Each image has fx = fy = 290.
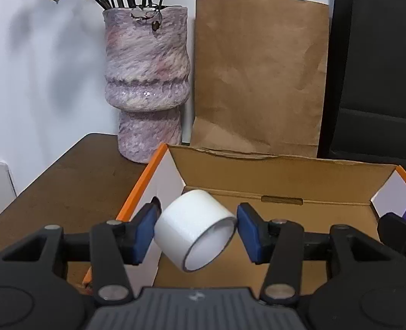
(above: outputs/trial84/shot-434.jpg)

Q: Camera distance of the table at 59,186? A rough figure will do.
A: About 38 cm.
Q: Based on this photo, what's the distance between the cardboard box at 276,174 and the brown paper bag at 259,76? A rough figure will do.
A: About 15 cm.
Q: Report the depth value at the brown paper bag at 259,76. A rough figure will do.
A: About 40 cm.
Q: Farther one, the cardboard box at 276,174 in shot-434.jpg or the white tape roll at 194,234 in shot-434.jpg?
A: The cardboard box.
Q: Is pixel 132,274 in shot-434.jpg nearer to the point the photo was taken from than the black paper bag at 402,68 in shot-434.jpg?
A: Yep.
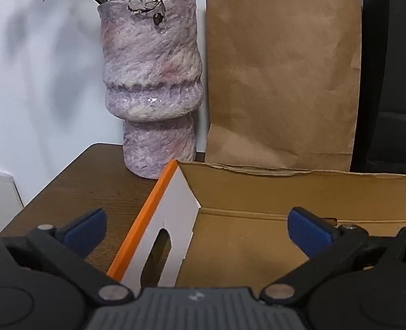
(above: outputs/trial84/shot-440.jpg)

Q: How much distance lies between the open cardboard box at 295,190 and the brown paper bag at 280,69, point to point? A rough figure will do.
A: About 15 cm.
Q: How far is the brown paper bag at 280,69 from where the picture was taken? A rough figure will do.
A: About 33 cm.
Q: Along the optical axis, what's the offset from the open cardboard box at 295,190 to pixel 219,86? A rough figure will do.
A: About 8 cm.
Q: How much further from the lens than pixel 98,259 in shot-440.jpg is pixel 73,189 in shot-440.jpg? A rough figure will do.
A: About 10 cm.
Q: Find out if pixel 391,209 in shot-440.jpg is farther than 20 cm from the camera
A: Yep.
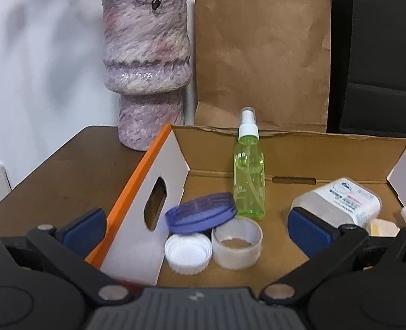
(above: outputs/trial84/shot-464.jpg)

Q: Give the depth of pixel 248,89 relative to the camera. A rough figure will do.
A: About 40 cm.
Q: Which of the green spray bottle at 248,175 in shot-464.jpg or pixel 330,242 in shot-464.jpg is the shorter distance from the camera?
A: Pixel 330,242 in shot-464.jpg.
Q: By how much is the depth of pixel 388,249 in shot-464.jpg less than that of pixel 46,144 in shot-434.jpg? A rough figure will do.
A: 55 cm.
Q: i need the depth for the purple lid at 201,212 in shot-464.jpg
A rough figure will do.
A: About 25 cm.
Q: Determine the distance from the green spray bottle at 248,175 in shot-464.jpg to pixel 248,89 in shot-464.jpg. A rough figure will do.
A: About 17 cm.
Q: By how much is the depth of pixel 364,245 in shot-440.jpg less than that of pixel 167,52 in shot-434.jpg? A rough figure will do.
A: 28 cm.
